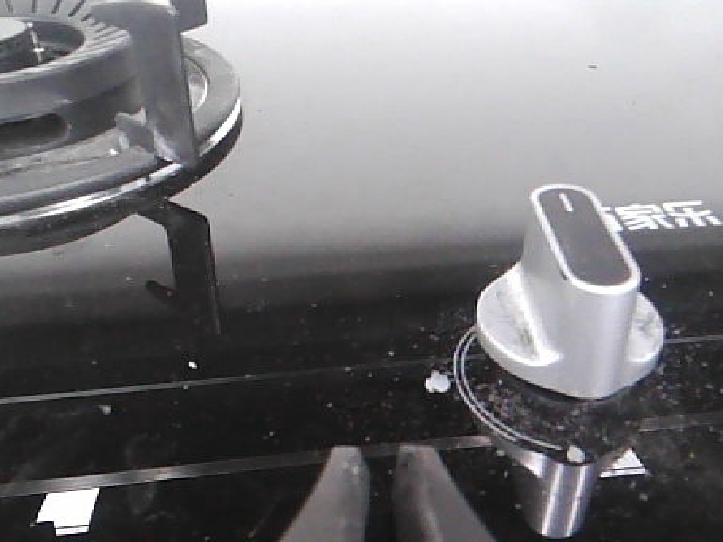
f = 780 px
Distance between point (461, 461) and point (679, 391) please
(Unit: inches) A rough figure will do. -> I get 2 in.
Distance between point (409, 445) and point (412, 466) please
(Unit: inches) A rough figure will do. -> I get 3 in.
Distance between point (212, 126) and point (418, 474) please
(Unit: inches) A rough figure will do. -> I get 9 in.
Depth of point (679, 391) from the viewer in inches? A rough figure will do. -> Somewhere near 7 in.
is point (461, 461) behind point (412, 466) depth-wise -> yes
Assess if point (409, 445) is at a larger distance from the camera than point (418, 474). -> yes
